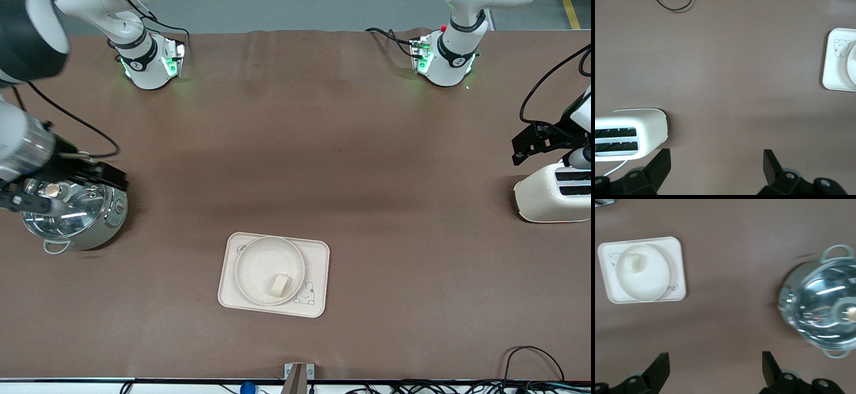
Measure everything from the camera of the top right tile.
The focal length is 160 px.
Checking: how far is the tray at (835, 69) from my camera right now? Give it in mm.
576
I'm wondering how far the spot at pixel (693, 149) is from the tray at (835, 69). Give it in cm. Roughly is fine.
61
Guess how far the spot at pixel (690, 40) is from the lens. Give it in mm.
574
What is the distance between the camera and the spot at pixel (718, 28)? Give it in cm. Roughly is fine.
57
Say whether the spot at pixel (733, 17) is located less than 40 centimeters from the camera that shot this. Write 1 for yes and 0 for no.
0
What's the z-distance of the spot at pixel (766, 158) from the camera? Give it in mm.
141
